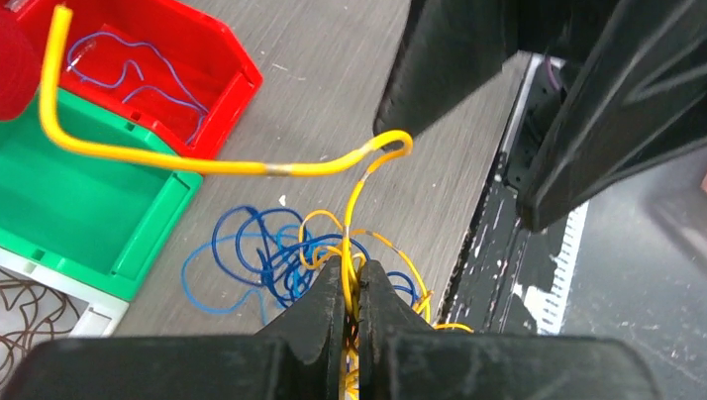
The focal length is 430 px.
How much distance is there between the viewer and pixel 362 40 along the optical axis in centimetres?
51.6

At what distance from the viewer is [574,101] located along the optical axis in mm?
99

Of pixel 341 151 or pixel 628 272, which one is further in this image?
pixel 628 272

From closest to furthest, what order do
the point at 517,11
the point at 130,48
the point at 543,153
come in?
1. the point at 543,153
2. the point at 517,11
3. the point at 130,48

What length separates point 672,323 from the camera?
0.50 meters

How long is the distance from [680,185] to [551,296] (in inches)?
11.01

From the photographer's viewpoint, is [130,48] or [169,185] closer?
[169,185]

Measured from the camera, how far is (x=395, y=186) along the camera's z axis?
0.47m

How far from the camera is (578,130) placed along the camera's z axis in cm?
9.7

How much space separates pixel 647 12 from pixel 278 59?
1.404ft

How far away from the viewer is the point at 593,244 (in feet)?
1.66

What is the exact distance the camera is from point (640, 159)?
115mm

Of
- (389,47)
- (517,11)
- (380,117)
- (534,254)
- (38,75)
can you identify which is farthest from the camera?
(389,47)

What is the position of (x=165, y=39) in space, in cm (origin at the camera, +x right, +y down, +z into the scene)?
(-18.2, -15.6, 41.9)

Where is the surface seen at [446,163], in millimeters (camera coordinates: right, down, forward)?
(106, -41, 491)

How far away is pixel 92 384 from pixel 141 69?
46.1 centimetres

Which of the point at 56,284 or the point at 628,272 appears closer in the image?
the point at 56,284

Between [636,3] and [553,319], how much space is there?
43.6 centimetres

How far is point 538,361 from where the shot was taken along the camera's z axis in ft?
0.11

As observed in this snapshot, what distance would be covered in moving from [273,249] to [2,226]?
0.23 meters

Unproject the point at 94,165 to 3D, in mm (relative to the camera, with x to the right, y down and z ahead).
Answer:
(-236, -31, 391)

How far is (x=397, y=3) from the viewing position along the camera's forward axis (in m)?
0.55

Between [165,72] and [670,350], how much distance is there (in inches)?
25.17
